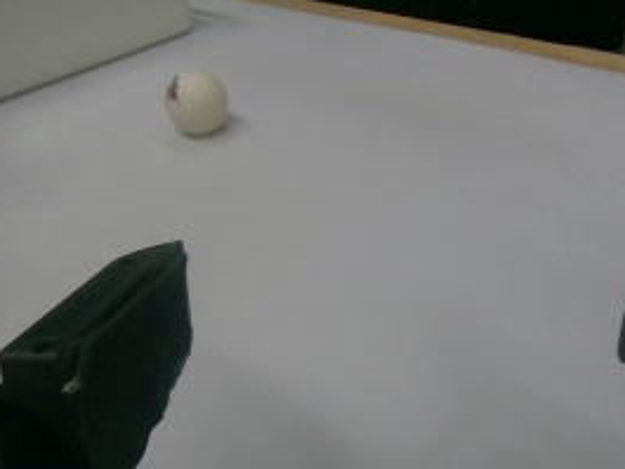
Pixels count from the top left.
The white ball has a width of 37 millimetres.
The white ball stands 38 millimetres high.
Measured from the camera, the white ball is 316 millimetres away.
